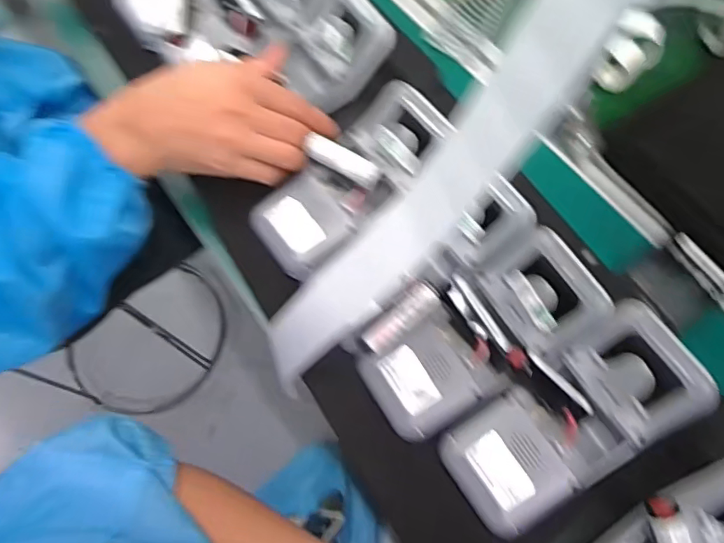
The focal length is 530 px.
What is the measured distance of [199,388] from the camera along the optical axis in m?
1.14

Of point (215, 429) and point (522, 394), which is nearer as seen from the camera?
point (522, 394)

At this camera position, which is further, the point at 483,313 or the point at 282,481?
the point at 282,481

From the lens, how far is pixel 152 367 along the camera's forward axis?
3.936ft

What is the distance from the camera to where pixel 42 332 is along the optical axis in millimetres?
415

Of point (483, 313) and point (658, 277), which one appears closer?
point (483, 313)

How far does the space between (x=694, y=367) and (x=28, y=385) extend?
1.51 meters

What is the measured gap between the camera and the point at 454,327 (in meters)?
0.39

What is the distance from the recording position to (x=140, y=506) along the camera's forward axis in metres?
0.30

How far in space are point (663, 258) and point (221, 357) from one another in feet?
3.06

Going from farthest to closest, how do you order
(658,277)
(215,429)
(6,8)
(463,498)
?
1. (6,8)
2. (215,429)
3. (658,277)
4. (463,498)

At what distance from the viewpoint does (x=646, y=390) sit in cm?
34.8

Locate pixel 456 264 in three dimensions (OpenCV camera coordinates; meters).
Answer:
(0.070, -0.005, 0.392)

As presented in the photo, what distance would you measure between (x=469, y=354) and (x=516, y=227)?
0.322 ft

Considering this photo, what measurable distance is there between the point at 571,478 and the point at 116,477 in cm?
28.5

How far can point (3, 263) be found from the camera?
0.36 meters

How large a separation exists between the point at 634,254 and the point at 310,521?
0.36 metres

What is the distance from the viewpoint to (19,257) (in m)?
0.37

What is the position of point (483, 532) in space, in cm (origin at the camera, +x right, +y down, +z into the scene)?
(8.0, 17.2, 34.7)

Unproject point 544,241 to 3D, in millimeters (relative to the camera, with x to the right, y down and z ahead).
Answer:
(130, -21, 375)

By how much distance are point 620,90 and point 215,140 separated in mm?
368

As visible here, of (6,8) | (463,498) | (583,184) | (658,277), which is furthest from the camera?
(6,8)

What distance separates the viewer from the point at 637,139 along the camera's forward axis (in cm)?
47.6
